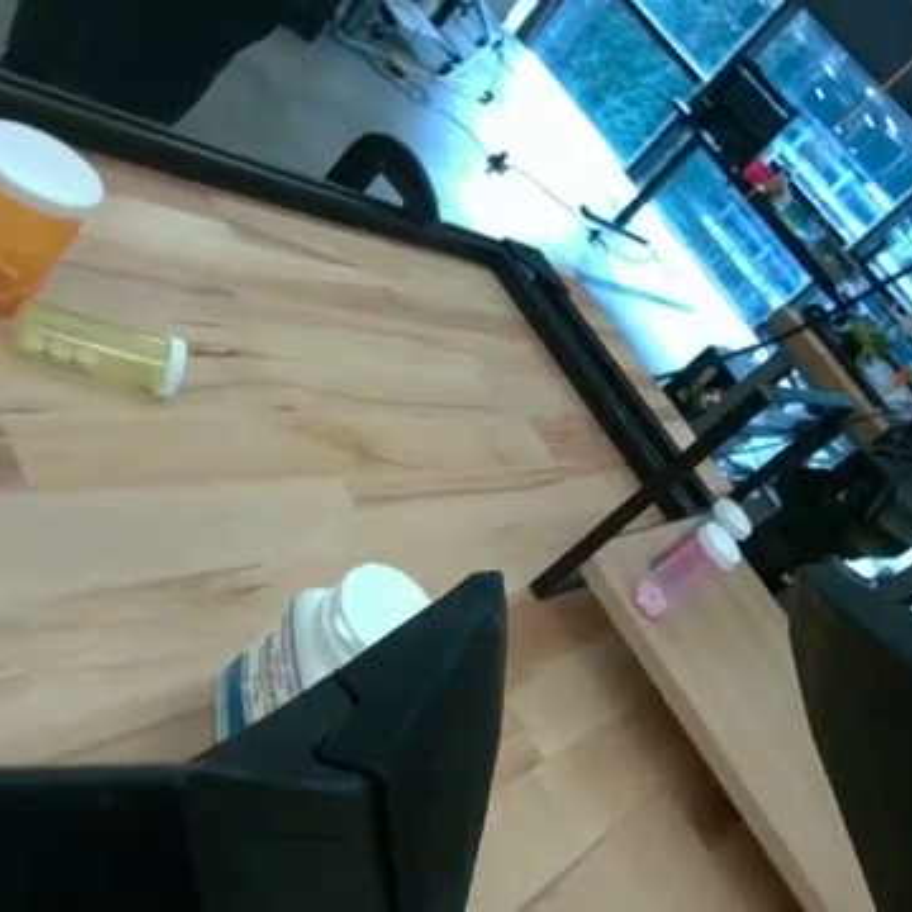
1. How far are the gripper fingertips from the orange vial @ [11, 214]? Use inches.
approx. 12.4 in
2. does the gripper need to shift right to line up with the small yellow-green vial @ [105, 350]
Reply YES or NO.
NO
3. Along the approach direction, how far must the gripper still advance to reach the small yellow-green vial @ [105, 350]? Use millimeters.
approx. 247 mm
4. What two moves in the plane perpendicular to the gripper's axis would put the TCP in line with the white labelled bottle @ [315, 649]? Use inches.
left 3.7 in, then down 3.5 in
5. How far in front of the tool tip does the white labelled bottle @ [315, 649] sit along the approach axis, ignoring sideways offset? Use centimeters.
approx. 12.9 cm
